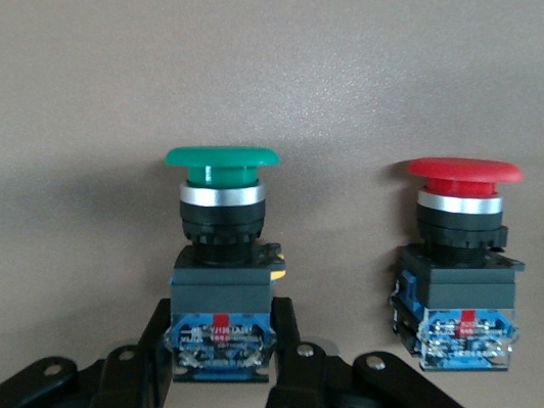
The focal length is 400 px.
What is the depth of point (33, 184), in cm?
15.9
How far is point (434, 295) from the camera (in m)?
0.139
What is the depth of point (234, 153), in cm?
12.8
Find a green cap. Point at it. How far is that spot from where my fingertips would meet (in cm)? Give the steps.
Where the fingertips would meet: pixel (224, 319), depth ≈ 16.4 cm
Green cap: pixel (218, 168), depth ≈ 12.9 cm
Ahead = object depth - fingertip depth = 12.9 - 16.4 = -3.5 cm
Right of the fingertips ≈ 0.0 cm
Down from the fingertips ≈ -6.2 cm
Straight-line distance = sqrt(ahead^2 + right^2 + down^2) = sqrt((-3.5)^2 + 0.0^2 + (-6.2)^2) = 7.1 cm
